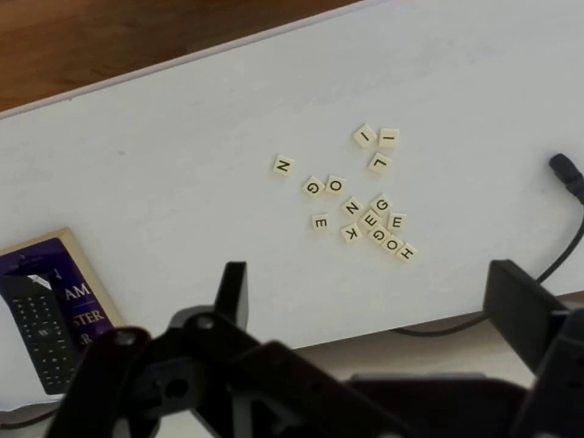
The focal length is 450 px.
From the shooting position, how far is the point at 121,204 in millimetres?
490

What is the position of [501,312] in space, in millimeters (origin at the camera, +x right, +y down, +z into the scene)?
(70, 32, 150)

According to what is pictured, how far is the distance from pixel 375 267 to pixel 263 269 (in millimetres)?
129

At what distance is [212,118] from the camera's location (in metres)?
0.450

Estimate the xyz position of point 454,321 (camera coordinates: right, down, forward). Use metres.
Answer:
(0.201, 0.127, 0.557)

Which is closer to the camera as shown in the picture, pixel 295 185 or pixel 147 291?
pixel 295 185

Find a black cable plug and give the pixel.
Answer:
(569, 173)

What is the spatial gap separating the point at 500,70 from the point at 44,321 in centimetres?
54.9

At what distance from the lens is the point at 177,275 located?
52.3 centimetres

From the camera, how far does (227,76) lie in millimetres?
434

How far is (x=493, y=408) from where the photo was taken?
3.44 inches

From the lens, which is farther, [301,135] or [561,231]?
[561,231]

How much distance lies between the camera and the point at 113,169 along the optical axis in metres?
0.475

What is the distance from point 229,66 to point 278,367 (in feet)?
1.275

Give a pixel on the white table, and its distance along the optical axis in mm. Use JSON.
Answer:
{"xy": [185, 183], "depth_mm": 478}

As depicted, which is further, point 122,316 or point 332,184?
point 122,316

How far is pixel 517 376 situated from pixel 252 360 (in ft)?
1.751

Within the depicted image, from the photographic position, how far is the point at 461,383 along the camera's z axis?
95 mm

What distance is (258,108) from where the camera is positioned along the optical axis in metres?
0.445
